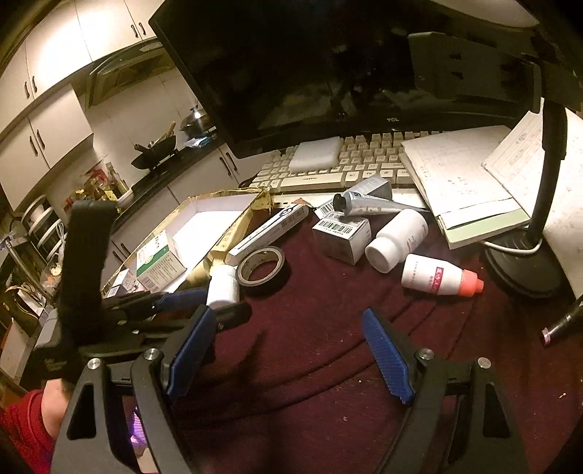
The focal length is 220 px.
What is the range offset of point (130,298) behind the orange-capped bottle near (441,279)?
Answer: 3.0 centimetres.
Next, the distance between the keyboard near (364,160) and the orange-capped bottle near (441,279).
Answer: 21.6 centimetres.
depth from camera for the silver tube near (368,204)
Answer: 19.8 centimetres.
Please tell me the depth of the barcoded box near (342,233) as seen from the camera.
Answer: 19.8 centimetres.
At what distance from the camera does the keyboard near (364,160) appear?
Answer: 29.3 centimetres.
